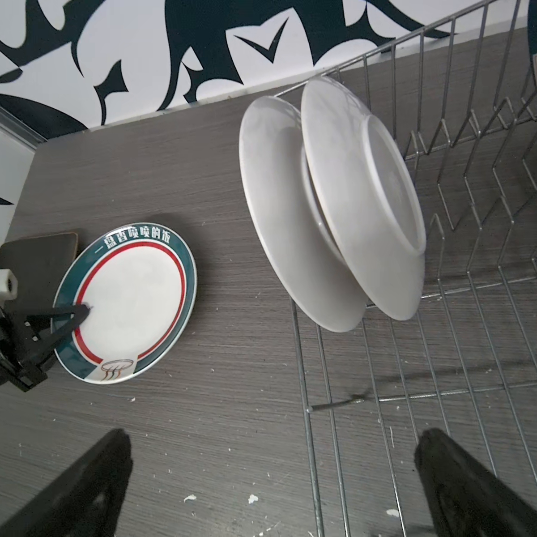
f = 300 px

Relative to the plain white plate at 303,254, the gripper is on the left.
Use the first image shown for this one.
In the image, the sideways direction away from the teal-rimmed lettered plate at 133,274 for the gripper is right.
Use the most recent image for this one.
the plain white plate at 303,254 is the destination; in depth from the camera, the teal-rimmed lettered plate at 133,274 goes closer
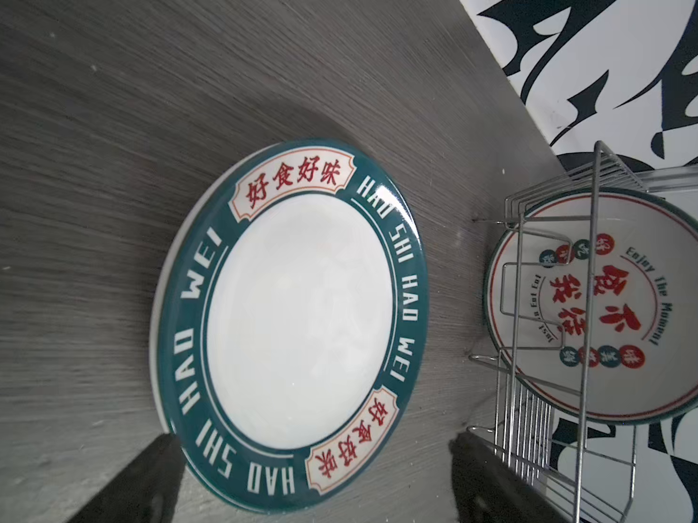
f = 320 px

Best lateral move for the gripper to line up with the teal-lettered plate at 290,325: left.
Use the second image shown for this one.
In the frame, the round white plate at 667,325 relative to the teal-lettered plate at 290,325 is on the right.
